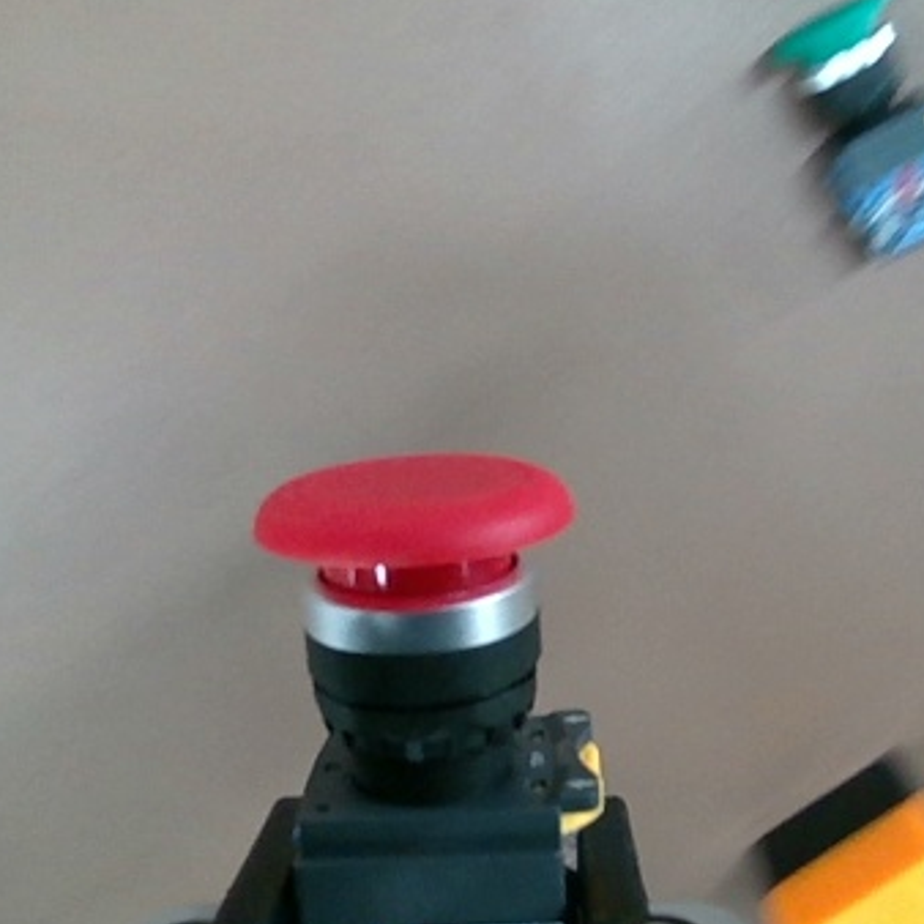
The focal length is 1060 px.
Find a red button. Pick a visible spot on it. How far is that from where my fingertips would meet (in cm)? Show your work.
Where the fingertips would meet: pixel (448, 851), depth ≈ 16.4 cm
Red button: pixel (414, 515), depth ≈ 12.4 cm
Forward = object depth − fingertip depth = 12.4 − 16.4 = -4.0 cm
Right of the fingertips ≈ -0.1 cm
Down from the fingertips ≈ -5.4 cm
Distance = √(forward² + right² + down²) = √((-4.0)² + (-0.1)² + (-5.4)²) = 6.7 cm
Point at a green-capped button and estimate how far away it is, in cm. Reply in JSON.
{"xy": [867, 110], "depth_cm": 33.9}
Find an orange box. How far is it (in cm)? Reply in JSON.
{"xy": [908, 900], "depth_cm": 37.4}
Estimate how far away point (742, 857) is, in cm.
44.3
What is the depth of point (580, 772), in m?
0.14
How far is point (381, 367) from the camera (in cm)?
38.9
